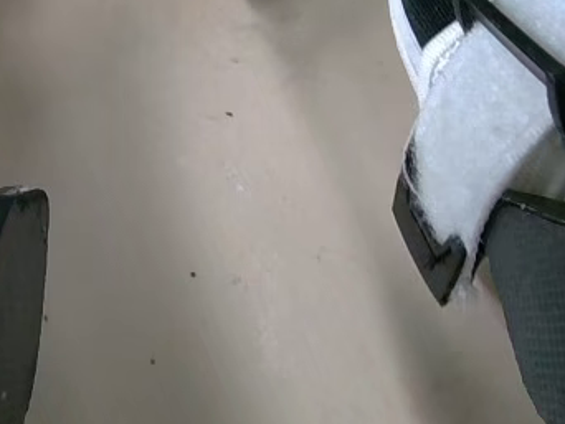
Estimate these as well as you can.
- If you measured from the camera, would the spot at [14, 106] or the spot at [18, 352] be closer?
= spot at [18, 352]
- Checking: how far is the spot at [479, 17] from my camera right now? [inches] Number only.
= 3.7
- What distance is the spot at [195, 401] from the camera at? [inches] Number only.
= 5.7
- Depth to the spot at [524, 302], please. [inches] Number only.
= 3.6
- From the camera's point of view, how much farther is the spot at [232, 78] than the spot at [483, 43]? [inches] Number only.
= 3.0
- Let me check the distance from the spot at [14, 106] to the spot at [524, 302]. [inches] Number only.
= 6.5
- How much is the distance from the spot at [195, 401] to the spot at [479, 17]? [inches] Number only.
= 3.9
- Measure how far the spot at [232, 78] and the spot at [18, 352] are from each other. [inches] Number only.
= 4.3
